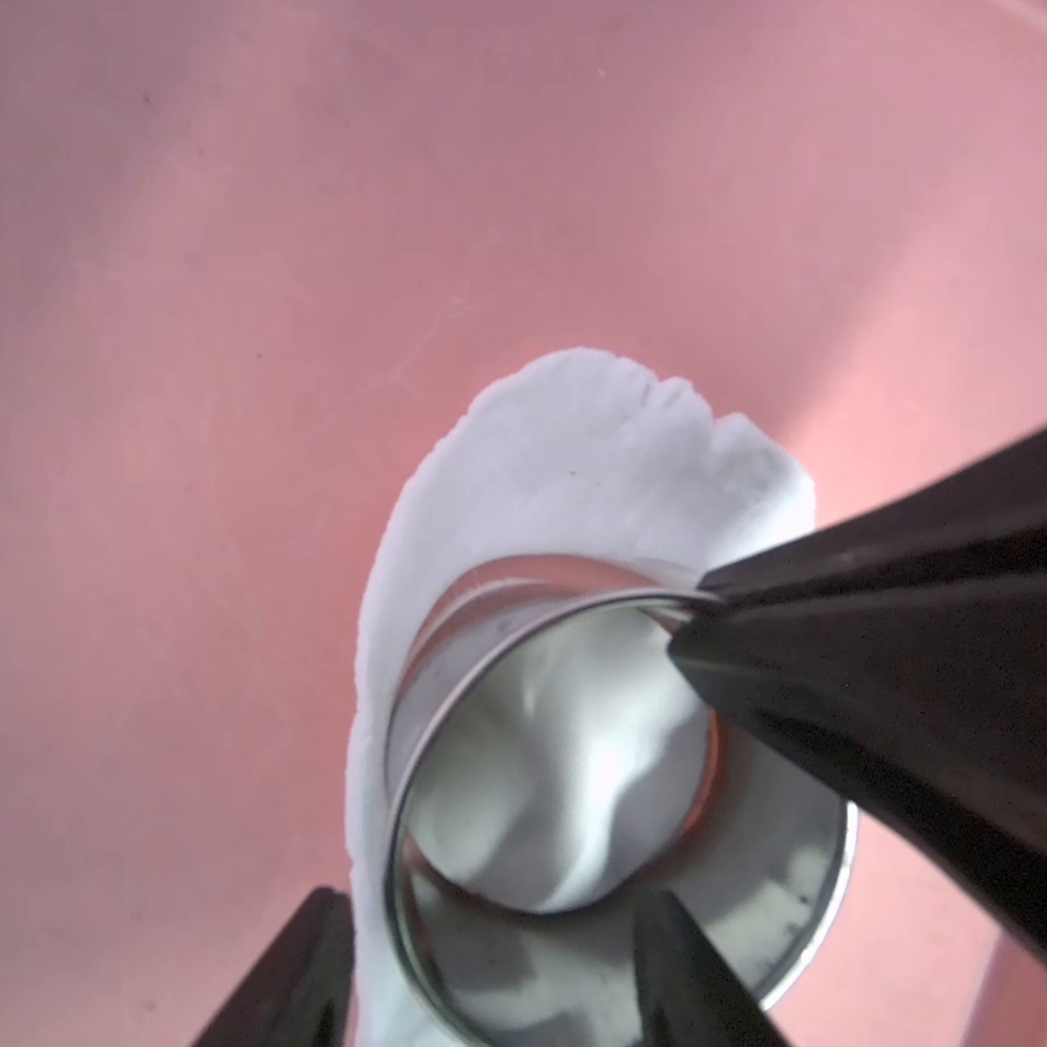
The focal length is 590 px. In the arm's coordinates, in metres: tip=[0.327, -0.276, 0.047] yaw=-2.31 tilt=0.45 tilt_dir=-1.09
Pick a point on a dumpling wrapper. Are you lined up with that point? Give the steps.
Dumpling wrapper: pixel (562, 779)
Spot straight below the gripper: (457, 757)
Gap right in the image ≈ 0.020 m
Gap up in the image ≈ 0.002 m
Image right, in the arm's axes = (cos(yaw), sin(yaw)) = (cos(-2.31), sin(-2.31)) = (-0.674, -0.739)
Image up, in the arm's axes = (-sin(yaw), cos(yaw)) = (0.739, -0.674)
Move = gap right * image right + gap up * image up = 0.020 * (-0.674, -0.739) + 0.002 * (0.739, -0.674) = (-0.012, -0.016) m
Target = tip + move = (0.327, -0.276) + (-0.012, -0.016) = (0.315, -0.292) m
Length of the move = sqrt((-0.012)^2 + (-0.016)^2) = 0.02000 m
Lined up (within 0.02 m)? 0.02000 >= 0.02, so no
